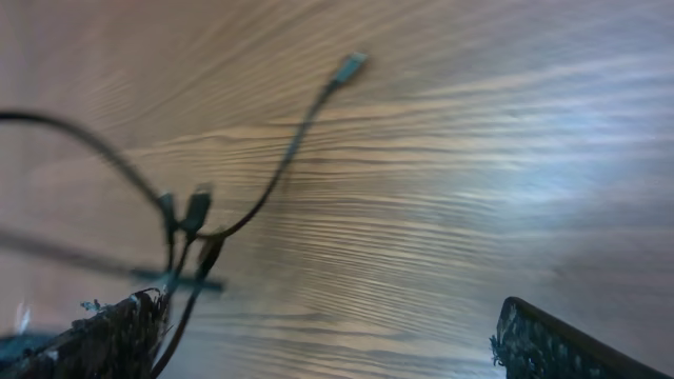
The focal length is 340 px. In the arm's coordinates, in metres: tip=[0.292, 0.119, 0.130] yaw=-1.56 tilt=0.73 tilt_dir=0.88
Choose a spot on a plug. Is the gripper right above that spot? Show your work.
Plug: pixel (353, 66)
Spot straight below the gripper: (463, 248)
Error right in the picture ≈ -0.081 m
Error up in the picture ≈ 0.130 m
Picture right, in the arm's axes = (cos(yaw), sin(yaw)) = (cos(-1.56), sin(-1.56)) = (0.011, -1.000)
Picture up, in the arm's axes = (-sin(yaw), cos(yaw)) = (1.000, 0.011)
Move = error right × picture right + error up × picture up = -0.081 × (0.011, -1.000) + 0.130 × (1.000, 0.011) = (0.129, 0.082) m
Target = tip + move = (0.292, 0.119) + (0.129, 0.082) = (0.421, 0.201) m
Distance to move = √(0.129² + 0.082²) = 0.153 m
Lined up (within 0.02 m)? 0.153 ≥ 0.02, so no
